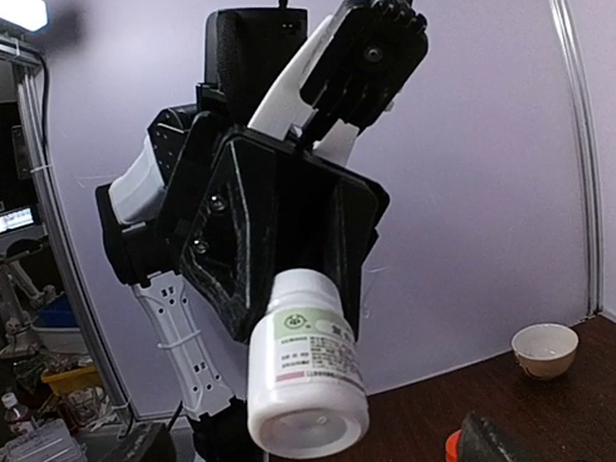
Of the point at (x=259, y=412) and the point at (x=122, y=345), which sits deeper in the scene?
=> the point at (x=122, y=345)
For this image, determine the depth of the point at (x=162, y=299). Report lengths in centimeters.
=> ~50.7 cm
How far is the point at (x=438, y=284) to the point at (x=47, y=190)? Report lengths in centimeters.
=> ~73.4 cm
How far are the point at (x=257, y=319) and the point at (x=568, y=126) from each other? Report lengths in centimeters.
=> ~83.8 cm
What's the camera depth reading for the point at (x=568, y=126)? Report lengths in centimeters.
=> ~72.2 cm
